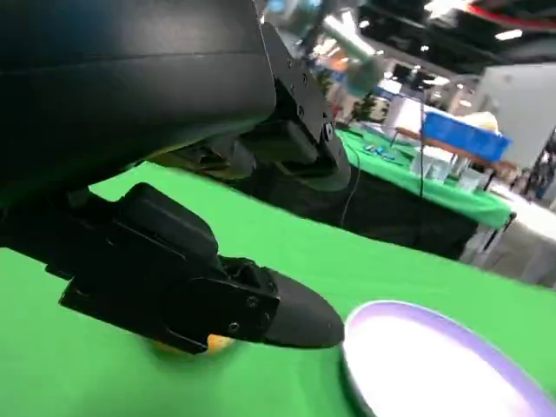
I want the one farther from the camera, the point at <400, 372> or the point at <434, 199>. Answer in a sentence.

That's the point at <434, 199>.

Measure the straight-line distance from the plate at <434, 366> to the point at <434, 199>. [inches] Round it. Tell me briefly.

Best guess: 26 inches.

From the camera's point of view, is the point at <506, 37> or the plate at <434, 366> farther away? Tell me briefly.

The point at <506, 37>, I'd say.

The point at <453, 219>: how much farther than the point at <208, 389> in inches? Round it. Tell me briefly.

Something like 28 inches.

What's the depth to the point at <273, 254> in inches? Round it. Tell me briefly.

Around 17 inches.

